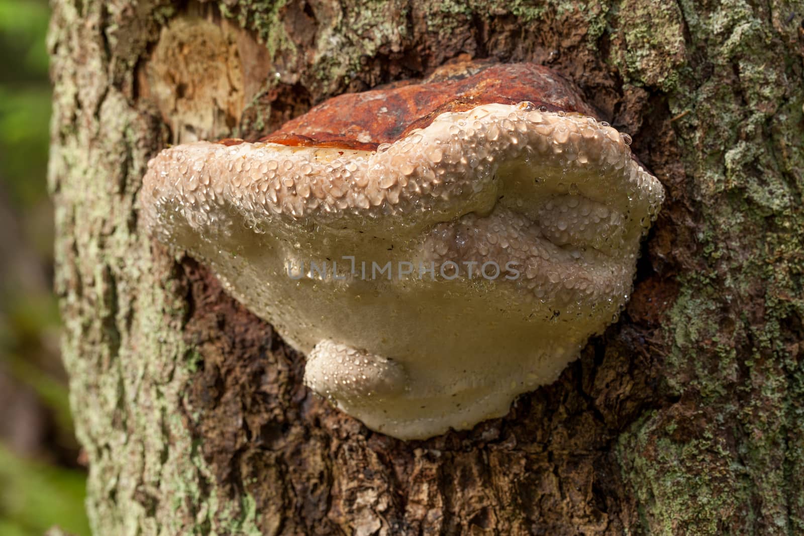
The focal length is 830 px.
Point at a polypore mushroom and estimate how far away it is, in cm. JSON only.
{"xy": [419, 237], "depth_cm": 23.1}
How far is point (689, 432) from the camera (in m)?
0.273
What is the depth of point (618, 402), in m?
0.276
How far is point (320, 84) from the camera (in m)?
0.299
